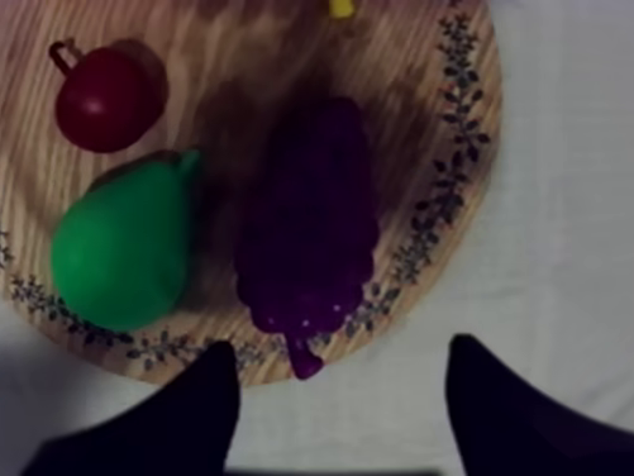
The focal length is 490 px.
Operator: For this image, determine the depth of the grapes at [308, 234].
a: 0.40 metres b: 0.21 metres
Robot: b: 0.21 metres
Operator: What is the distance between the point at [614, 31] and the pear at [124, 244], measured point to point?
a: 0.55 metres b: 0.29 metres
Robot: b: 0.29 metres
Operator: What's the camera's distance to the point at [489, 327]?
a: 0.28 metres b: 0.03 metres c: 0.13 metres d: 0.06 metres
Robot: a: 0.28 metres
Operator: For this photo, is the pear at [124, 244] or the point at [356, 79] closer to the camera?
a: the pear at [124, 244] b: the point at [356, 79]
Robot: a: the pear at [124, 244]
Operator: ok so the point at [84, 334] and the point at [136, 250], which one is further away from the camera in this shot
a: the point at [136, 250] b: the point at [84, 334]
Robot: b: the point at [84, 334]
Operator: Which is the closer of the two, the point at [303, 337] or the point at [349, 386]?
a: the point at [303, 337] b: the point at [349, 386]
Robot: a: the point at [303, 337]
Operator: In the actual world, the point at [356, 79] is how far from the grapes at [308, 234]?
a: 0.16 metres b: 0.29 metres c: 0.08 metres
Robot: c: 0.08 metres
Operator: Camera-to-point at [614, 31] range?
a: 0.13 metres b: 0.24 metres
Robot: b: 0.24 metres
